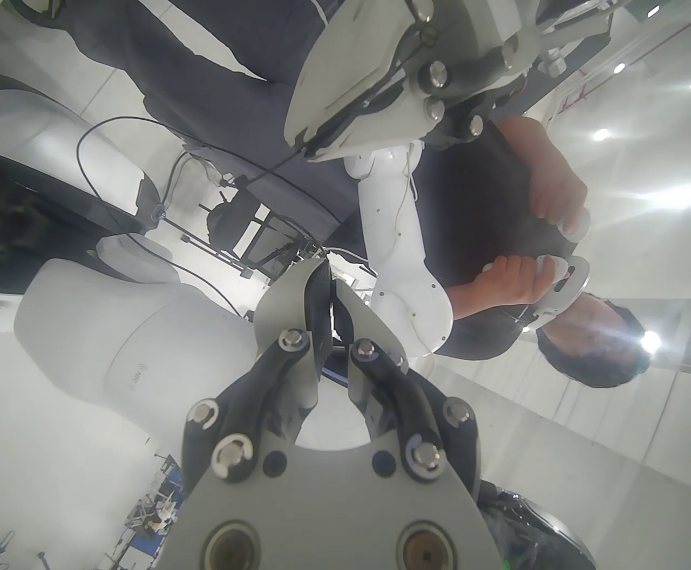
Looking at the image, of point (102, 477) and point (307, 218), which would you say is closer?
point (307, 218)

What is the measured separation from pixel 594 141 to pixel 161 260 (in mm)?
6836

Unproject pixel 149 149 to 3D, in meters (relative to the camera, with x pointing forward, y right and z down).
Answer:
(1.117, -0.840, -0.612)

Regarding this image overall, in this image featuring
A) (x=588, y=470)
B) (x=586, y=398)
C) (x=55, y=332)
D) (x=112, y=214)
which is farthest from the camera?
(x=586, y=398)

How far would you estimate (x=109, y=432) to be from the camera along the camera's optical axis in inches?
69.38

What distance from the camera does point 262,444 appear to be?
61 millimetres

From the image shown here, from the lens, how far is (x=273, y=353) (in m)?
0.083

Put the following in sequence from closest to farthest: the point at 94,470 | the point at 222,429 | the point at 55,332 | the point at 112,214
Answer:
1. the point at 222,429
2. the point at 55,332
3. the point at 112,214
4. the point at 94,470

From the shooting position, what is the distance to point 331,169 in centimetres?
48.1

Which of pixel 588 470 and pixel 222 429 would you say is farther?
pixel 588 470

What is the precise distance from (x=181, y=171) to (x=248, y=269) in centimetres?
66.6

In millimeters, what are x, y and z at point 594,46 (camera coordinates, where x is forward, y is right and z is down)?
(1092, 1298, -1197)

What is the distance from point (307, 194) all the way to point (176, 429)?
443 millimetres

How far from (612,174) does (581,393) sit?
3.830m

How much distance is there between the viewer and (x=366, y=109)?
81mm

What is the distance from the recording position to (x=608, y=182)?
404.9cm

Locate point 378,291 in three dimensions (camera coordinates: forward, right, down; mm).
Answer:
(367, 60, 9)

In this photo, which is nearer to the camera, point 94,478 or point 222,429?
point 222,429

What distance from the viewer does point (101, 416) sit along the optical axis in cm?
163.2

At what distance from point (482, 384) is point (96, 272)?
6055mm

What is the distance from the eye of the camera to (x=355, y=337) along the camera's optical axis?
0.313 feet

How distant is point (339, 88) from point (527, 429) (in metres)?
6.285

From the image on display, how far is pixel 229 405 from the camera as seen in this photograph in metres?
0.069
